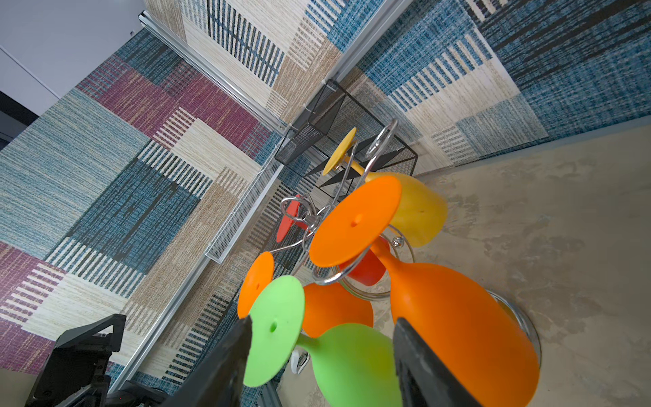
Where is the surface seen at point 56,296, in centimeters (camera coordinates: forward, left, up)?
(59.5, 69.1, -23.2)

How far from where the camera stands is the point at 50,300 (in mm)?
589

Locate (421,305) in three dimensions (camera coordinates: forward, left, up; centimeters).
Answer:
(15.9, -7.0, -6.7)

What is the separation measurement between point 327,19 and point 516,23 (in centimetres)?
32.9

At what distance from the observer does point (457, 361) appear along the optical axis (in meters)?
0.15

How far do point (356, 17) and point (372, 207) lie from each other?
1.483ft

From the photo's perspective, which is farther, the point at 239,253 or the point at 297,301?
the point at 239,253

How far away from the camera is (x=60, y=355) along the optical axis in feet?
0.90

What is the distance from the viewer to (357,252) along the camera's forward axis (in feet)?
0.41

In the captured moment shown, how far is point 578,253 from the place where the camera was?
318 mm

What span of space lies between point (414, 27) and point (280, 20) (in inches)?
11.71

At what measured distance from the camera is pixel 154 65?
2.438ft

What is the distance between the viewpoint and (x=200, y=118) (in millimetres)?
789

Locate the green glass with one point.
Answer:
[352,366]

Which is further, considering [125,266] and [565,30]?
[125,266]

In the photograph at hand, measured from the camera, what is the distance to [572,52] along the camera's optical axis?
1.124 ft

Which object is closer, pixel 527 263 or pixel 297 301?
pixel 297 301

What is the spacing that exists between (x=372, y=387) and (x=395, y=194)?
0.16 m
